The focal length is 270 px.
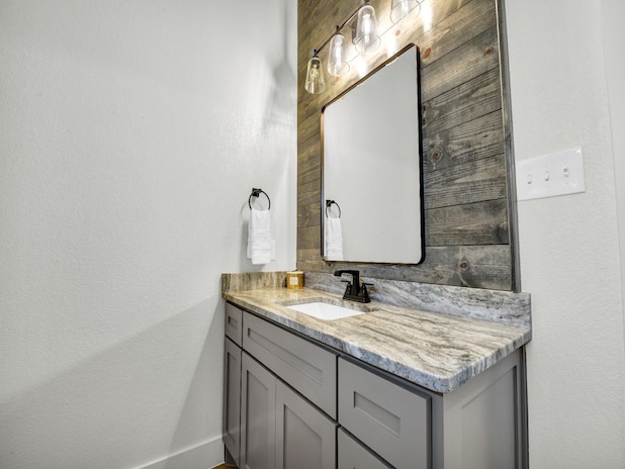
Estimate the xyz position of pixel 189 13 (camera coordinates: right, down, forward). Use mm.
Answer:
(-662, -1191, 1455)

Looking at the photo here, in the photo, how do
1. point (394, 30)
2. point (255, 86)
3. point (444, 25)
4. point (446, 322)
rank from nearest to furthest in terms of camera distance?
point (446, 322) → point (444, 25) → point (394, 30) → point (255, 86)

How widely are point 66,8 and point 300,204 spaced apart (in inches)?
55.1

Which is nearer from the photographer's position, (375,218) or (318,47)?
(375,218)

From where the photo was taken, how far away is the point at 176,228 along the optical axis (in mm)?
1359

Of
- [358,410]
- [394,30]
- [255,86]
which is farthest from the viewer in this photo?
[255,86]

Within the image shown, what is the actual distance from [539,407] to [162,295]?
146 centimetres

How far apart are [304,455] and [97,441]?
0.96 metres

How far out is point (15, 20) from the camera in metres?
1.06

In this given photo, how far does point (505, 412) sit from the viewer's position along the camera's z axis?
0.72 m

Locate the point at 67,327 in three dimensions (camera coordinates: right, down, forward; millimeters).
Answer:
(-997, 379, 1102)

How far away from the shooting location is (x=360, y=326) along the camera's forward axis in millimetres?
811

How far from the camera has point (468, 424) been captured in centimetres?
59

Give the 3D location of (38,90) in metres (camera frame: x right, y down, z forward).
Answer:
(-1.10, -0.58, 1.08)

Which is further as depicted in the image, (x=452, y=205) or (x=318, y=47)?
(x=318, y=47)

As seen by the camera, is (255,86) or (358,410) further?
(255,86)

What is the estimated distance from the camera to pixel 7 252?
1012 mm

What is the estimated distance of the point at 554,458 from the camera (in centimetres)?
72

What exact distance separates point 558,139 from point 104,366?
180cm

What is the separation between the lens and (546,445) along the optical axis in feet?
2.42

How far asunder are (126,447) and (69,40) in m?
1.78

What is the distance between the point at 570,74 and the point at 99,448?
209 centimetres

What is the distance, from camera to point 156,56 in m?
1.35
